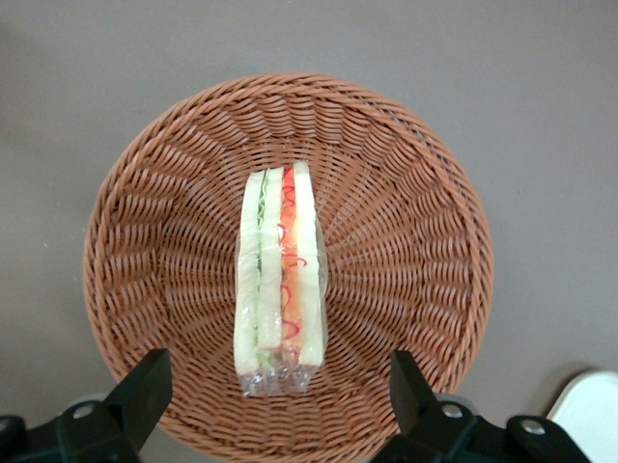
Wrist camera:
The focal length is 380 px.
by how far is the sandwich above or below the gripper axis in the wrist cam image
Answer:
up 0.7 inches
If I want the fingers aimed exactly at the round reddish-brown wicker basket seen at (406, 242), how do I shift them without going forward?
(a) left 3.5 inches, up 0.9 inches
(b) right 3.5 inches, up 0.9 inches
(c) left 3.5 inches, down 0.9 inches
(d) right 3.5 inches, down 0.9 inches
Answer:
(b)
how far ahead of the gripper tips is the sandwich along its axis
(a) 1.0 inches
(b) 4.9 inches
(c) 2.3 inches
Answer:
(c)
What lateral offset do the fingertips have to make up to be aligned with the sandwich?
Answer:
left 0.2 inches
Along the gripper's forward direction, how far do the fingertips have left to the round reddish-brown wicker basket?
(a) 8.2 inches
(b) 5.7 inches
Answer:
(b)
